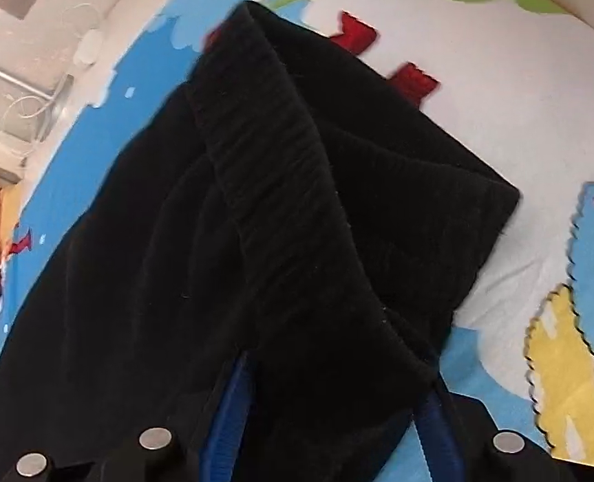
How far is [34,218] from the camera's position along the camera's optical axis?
0.488 meters

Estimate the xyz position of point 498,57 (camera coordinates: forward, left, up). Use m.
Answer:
(0.161, -0.088, 0.083)

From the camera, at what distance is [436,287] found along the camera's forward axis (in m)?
0.134

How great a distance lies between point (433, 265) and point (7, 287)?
0.596 m

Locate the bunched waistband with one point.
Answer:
(279, 183)

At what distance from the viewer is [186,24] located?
359 mm

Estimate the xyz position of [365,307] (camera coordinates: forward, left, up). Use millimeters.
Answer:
(118, -19, -19)

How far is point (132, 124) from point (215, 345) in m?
0.266

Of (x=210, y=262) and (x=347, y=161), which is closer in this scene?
(x=347, y=161)

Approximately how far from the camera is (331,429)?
0.124 meters

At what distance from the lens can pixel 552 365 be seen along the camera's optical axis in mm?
120

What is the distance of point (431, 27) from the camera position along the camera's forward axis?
0.615 ft

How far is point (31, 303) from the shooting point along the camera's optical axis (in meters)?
0.279

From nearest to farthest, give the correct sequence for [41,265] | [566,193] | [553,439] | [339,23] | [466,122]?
[553,439] → [566,193] → [466,122] → [339,23] → [41,265]

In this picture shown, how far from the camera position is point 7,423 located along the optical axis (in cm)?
26.7

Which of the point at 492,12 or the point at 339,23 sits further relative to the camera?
the point at 339,23

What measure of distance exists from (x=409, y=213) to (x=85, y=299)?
0.198 meters

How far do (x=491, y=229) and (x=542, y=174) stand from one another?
3.4cm
